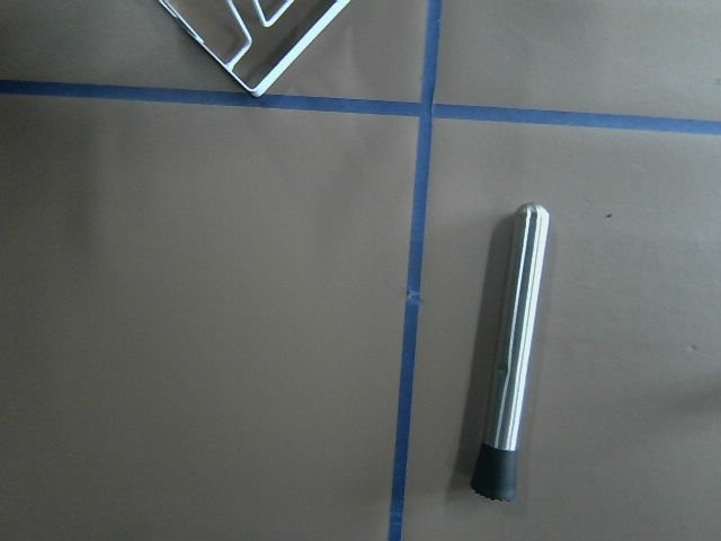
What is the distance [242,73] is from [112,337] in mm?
213

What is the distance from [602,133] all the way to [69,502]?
0.47 meters

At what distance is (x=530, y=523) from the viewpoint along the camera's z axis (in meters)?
0.39

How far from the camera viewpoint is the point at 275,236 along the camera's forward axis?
0.38 metres

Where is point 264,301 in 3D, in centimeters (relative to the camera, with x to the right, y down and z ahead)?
(-7.1, 2.0, 38.2)

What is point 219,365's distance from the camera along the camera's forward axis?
1.263 feet

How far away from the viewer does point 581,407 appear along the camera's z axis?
1.258 ft

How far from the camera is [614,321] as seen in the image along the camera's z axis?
1.245 feet

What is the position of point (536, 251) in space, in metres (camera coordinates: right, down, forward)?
(0.122, -0.015, 0.365)

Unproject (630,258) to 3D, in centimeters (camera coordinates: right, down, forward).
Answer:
(19.4, -1.1, 37.7)

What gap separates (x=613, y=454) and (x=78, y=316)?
1.332 ft

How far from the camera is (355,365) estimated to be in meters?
0.38

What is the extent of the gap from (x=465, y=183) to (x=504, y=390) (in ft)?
0.49

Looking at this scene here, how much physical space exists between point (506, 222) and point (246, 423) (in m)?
0.24

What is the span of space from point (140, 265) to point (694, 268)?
0.40 meters

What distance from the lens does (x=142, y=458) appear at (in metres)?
0.39

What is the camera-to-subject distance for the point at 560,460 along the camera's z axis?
386mm

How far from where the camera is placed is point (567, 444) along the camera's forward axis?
1.264ft
